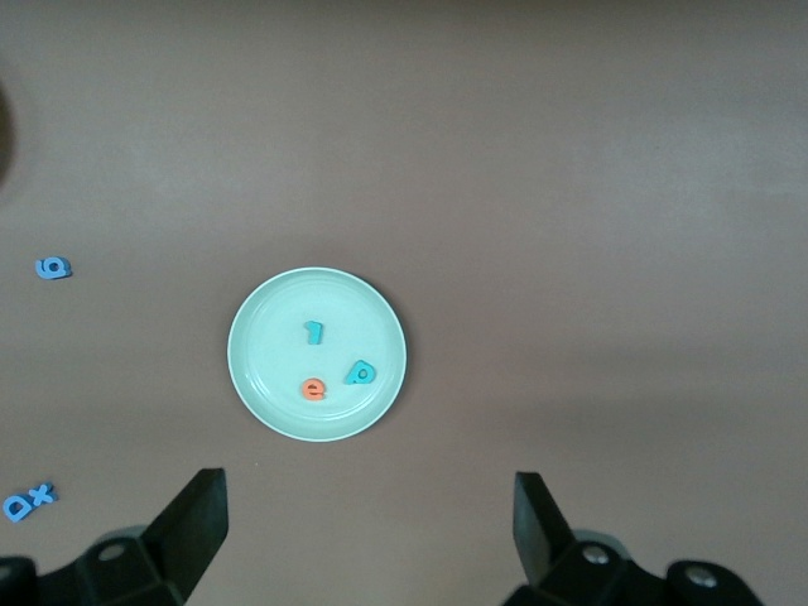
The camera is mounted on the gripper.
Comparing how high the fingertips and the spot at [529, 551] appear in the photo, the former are higher.
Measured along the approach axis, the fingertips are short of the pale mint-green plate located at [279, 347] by 39.7cm.
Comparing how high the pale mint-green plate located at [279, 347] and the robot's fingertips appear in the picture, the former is higher.
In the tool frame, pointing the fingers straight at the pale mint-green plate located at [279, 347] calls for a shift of 13.2cm left and 3.5cm down.
